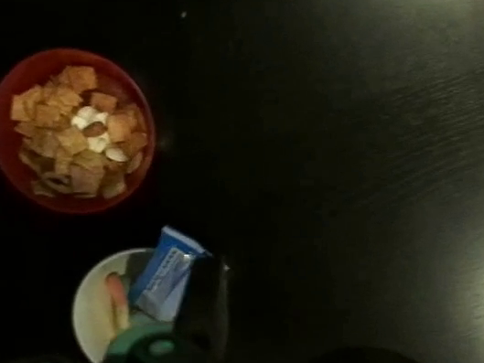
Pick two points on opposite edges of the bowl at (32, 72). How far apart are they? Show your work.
Physical span ≈ 12.2 cm
Opposite edges: (33, 54), (109, 207)
Apparent span = √((109 - 33)² + (207 - 54)²) = 171 px
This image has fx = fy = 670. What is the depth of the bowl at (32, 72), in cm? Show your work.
Distance = focal length · physical span / apparent span = 670 · 12.2 / 171 = 47.8 cm
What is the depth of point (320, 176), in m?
0.544
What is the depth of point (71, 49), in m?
0.518
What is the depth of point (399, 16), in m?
0.513
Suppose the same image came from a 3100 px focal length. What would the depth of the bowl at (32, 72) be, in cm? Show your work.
Distance = focal length · physical span / apparent span = 3100 · 12.2 / 171 = 221.2 cm
